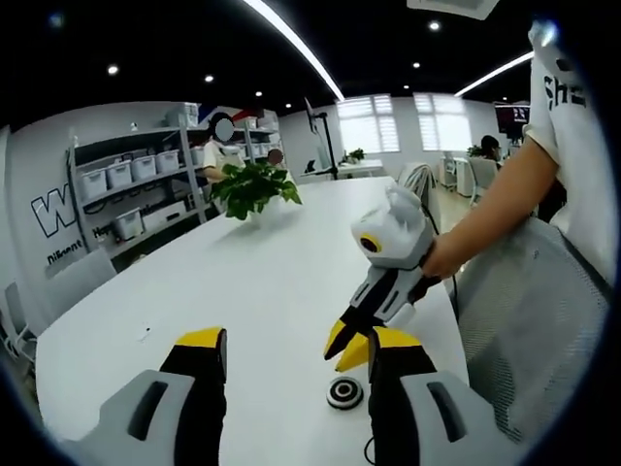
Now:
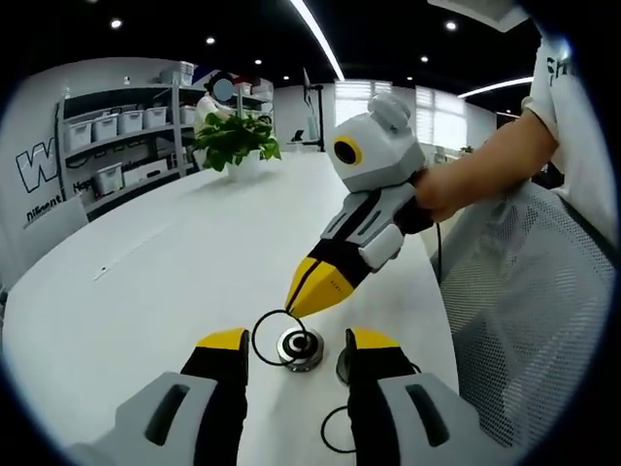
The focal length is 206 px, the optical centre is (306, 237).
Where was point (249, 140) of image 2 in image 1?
[268, 188]
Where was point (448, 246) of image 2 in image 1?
[464, 281]
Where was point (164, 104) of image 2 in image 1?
[174, 146]
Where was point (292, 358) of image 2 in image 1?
[337, 401]
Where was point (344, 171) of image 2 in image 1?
[368, 253]
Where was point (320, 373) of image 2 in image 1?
[360, 410]
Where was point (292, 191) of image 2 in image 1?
[316, 236]
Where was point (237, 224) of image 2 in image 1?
[270, 280]
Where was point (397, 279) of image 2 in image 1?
[419, 320]
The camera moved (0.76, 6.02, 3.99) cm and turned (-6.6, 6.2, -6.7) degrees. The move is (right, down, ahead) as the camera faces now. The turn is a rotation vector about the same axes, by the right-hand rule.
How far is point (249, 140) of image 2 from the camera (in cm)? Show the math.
Match in image 1: (268, 188)
Lens distortion: too large to triangulate
Depth by eye ≈ 69.6 cm
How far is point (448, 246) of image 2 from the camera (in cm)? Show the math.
Match in image 1: (464, 281)
Lens distortion: too large to triangulate
Depth by eye ≈ 27.5 cm
